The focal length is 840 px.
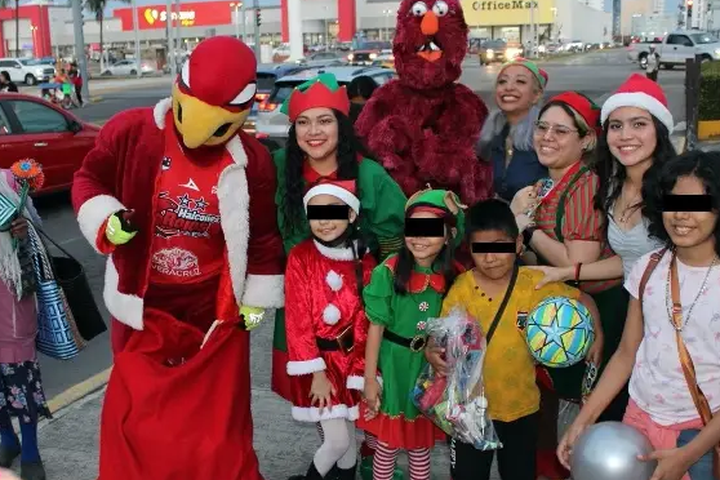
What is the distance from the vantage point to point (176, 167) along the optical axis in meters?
3.29

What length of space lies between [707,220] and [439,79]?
6.33 feet

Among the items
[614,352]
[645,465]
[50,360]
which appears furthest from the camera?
[50,360]

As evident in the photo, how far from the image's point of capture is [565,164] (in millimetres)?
3348

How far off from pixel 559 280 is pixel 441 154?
3.62 ft

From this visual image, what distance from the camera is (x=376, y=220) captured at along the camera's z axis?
343 cm

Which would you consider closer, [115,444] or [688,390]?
[688,390]

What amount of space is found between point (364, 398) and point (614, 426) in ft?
3.44

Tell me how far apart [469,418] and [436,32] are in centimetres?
202

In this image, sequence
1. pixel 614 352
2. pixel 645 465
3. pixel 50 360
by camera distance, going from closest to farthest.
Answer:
pixel 645 465 < pixel 614 352 < pixel 50 360

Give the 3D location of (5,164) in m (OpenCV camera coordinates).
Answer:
(-4.06, -0.87, 9.80)

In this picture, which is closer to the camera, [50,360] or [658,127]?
[658,127]

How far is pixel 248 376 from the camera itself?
11.7 ft

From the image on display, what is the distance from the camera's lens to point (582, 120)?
3.35 m

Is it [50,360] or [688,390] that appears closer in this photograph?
[688,390]

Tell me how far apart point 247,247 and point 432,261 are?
756 mm

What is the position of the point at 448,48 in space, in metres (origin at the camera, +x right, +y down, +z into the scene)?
(0.44, -0.96, 4.17)

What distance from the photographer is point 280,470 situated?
13.2 ft

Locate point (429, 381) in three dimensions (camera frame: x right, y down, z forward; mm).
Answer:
(257, 525, 3113)

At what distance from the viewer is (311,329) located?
3288 millimetres

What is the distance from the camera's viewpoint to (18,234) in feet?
12.6

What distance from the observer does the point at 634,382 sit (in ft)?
8.75

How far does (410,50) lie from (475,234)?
146cm
